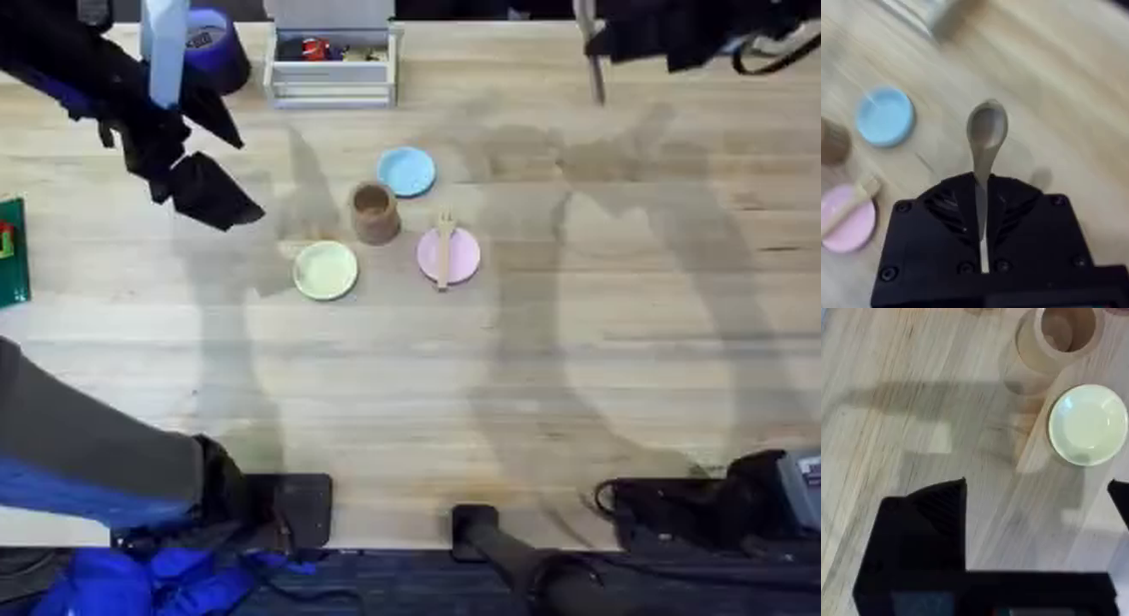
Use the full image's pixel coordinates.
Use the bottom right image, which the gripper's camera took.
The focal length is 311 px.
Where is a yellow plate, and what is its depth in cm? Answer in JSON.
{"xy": [1088, 424], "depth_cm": 31.3}
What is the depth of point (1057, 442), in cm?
30.8
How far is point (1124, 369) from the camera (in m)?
0.311
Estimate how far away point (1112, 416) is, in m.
0.310
